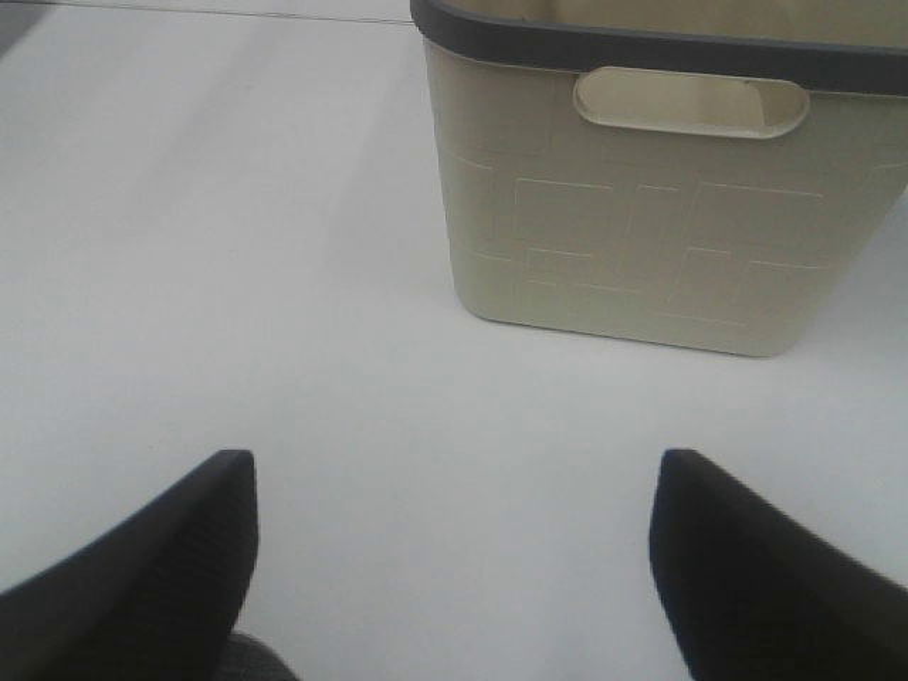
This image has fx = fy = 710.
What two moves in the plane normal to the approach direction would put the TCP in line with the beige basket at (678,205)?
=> 0.112 m to the right, then 0.001 m up
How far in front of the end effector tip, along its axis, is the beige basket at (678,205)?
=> 0.232 m
